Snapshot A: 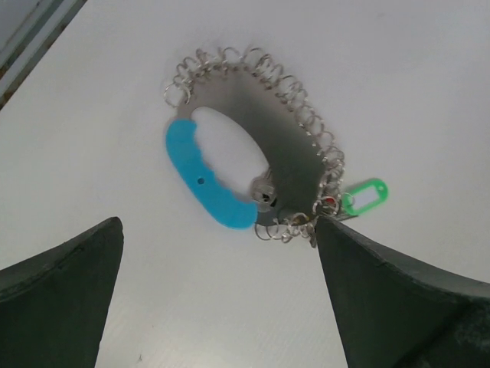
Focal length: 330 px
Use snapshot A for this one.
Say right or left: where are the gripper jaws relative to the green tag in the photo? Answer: Left
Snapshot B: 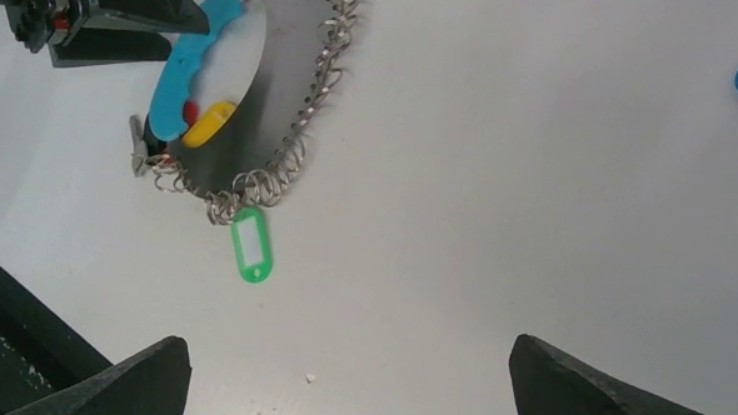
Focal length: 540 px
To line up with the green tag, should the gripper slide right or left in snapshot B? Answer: Left
